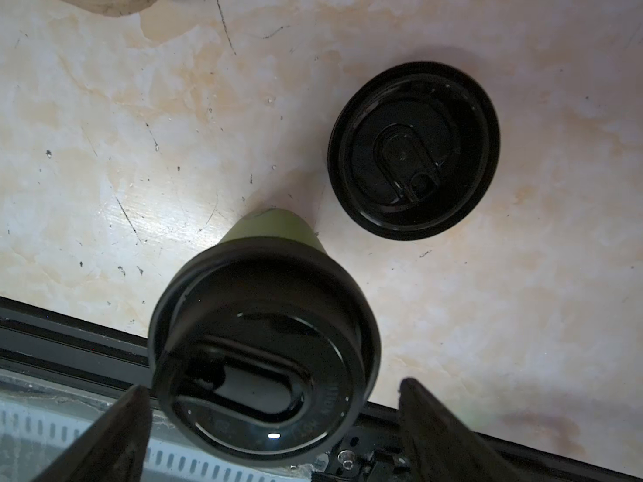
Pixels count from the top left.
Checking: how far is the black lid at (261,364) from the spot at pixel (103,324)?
20.1 centimetres
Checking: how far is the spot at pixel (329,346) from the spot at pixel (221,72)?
16.6 centimetres
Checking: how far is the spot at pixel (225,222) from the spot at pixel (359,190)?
9.6 centimetres
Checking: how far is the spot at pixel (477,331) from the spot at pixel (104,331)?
30.8 centimetres
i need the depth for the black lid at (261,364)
9.7 centimetres
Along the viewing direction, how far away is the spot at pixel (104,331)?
22.2 centimetres
